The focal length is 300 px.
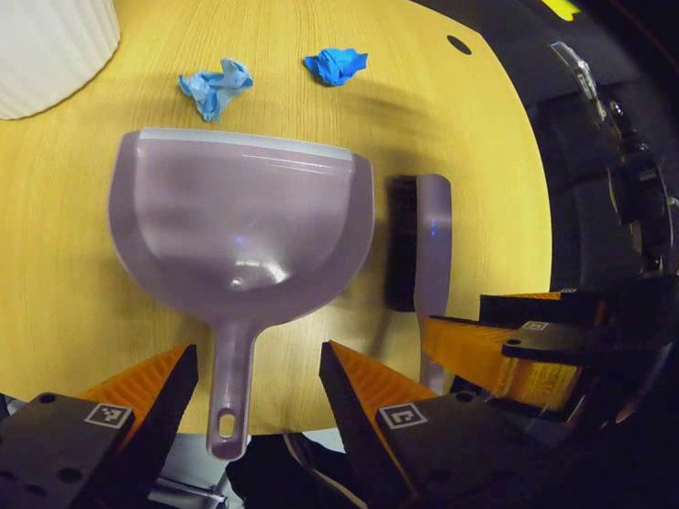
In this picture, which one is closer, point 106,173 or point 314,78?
point 106,173

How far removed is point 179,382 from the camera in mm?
111

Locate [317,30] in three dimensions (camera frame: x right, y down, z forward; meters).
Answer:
(0.001, -0.290, 0.242)

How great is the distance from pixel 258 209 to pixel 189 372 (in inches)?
5.57

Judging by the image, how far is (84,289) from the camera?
0.162 metres

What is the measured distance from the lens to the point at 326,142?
0.243 metres

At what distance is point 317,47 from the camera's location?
0.793ft

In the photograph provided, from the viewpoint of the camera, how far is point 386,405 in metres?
0.094

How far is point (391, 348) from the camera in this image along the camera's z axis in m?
0.275

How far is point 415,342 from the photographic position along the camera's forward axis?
28.7cm

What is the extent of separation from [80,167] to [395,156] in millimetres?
292

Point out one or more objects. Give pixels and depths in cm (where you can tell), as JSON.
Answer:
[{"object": "small lilac broom", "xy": [421, 241]}, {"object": "white ribbed bin", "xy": [13, 26]}, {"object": "lilac dustpan", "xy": [239, 218], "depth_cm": 20.7}]

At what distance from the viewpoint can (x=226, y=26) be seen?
0.659 feet

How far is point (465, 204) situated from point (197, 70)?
322mm

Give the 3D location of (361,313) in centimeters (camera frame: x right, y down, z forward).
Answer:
(2.1, 6.0, 25.9)

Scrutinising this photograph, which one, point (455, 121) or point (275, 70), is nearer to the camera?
point (275, 70)

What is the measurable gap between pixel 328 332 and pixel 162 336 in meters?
0.140

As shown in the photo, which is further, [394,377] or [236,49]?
[236,49]
